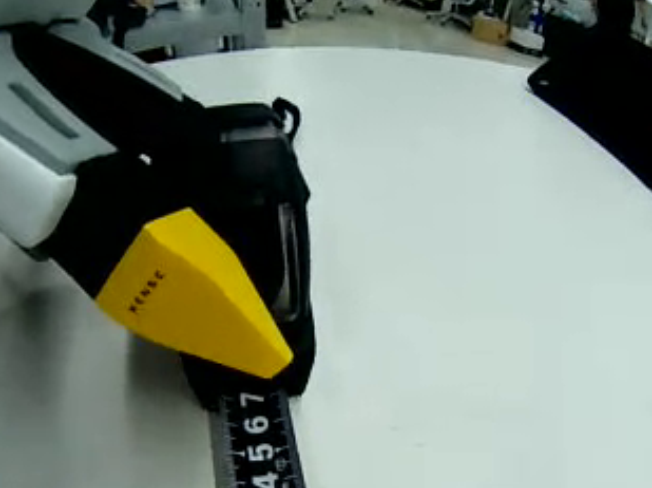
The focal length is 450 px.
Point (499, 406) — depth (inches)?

Approximately 6.1 in.

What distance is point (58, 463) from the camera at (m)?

The depth is 0.121 m.

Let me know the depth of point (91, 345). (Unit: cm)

Roughly 16.3 cm from the viewpoint.

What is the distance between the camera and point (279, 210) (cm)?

Point (279, 210) sits about 12.0 cm away.

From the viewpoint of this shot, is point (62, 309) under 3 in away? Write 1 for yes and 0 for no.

0

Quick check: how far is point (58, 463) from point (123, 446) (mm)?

Roughly 26 mm.

